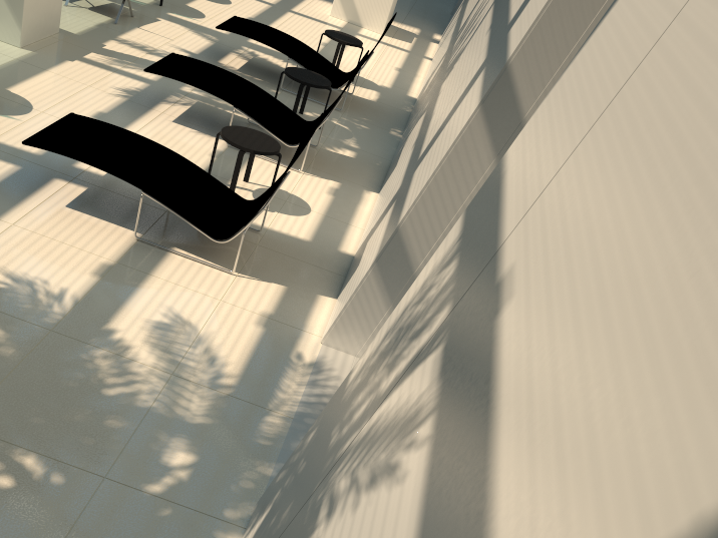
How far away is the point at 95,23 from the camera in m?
11.7

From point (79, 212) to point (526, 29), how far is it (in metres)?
3.63

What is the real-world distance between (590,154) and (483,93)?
10.9 feet

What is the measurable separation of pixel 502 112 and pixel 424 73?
9.71m

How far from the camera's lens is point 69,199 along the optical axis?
283 inches

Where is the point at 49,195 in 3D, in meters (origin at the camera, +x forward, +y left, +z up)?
(7.14, 2.48, 0.58)

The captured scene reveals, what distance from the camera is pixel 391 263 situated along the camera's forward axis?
6133 millimetres

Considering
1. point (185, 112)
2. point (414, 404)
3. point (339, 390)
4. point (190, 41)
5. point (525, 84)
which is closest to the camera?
point (414, 404)

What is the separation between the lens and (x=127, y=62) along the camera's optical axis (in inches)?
424

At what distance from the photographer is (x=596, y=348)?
1625 millimetres

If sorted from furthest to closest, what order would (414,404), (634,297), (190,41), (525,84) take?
(190,41) → (525,84) → (414,404) → (634,297)

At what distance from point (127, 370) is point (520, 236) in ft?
11.2

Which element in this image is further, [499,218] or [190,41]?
[190,41]

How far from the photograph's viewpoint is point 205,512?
447cm

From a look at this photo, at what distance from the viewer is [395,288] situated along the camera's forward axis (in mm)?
6192

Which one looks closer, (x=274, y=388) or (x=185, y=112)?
(x=274, y=388)

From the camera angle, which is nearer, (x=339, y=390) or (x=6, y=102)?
(x=339, y=390)

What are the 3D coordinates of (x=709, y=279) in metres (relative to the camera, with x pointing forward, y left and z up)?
(1.39, -0.53, -0.02)

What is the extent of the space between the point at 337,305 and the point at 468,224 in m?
3.35

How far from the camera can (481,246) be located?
10.2 ft

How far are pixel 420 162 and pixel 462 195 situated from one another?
127cm

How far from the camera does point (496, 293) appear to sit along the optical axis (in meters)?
2.53

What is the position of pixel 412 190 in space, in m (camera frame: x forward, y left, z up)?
(6.43, -0.37, 0.53)
